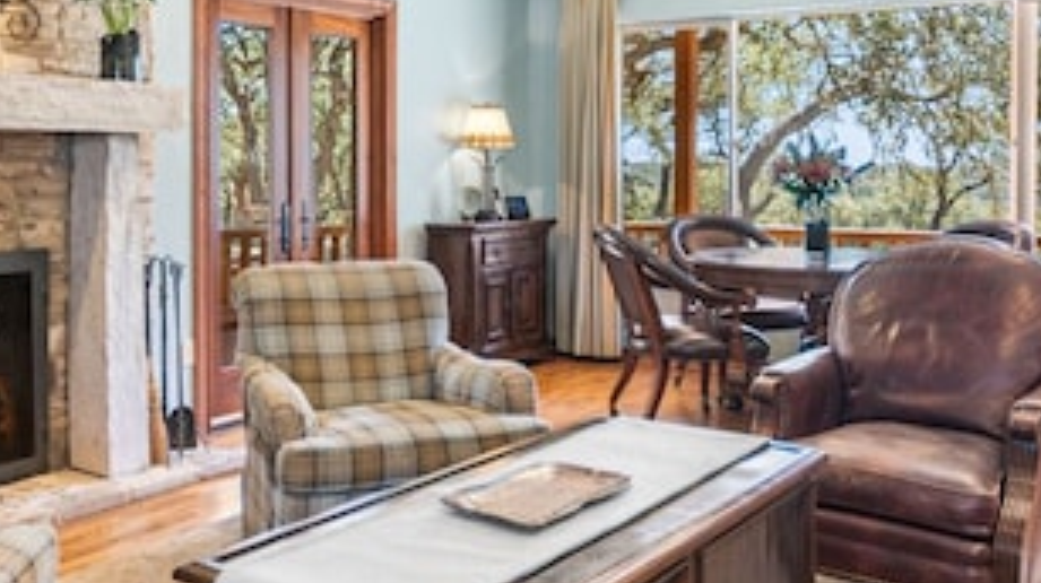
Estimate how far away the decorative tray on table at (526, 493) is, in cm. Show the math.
Opposite edges: (447, 504), (628, 477)
True size: about 34.4 cm
Apparent size = sqrt((628 - 447)^2 + (504 - 477)^2) = 183 px
Focal length: about 1090 px
Distance from the camera = focal length * true size / apparent size = 1090 * 34.4 / 183 = 204.9 cm
